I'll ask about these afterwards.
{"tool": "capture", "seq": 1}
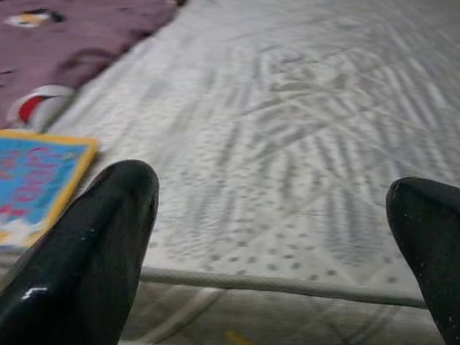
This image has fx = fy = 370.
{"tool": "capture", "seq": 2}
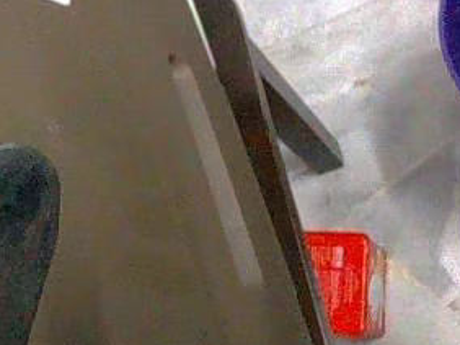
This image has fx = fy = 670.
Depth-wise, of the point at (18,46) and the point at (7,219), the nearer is the point at (7,219).
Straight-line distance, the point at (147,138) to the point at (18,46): 6.9cm.
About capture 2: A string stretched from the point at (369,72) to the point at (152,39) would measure 60.7cm.
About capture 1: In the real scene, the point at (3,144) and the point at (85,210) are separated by 44.7cm, point to point.
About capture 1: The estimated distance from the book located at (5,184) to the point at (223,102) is 30.8cm.
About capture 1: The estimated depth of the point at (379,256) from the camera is 33.7cm.
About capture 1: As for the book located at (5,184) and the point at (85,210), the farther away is the book located at (5,184).
